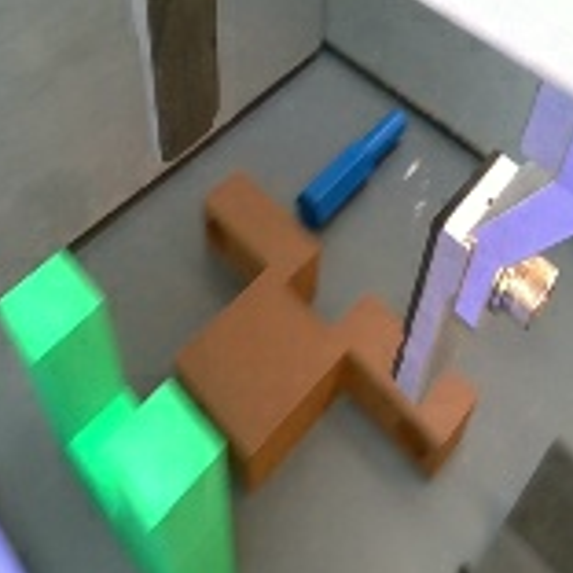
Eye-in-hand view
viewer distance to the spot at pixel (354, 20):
47.6cm
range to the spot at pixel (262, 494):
29.0cm
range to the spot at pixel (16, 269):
34.5cm
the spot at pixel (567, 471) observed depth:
26.5cm
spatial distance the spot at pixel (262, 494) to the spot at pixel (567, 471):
14.4cm
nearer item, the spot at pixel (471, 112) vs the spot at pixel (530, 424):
the spot at pixel (530, 424)
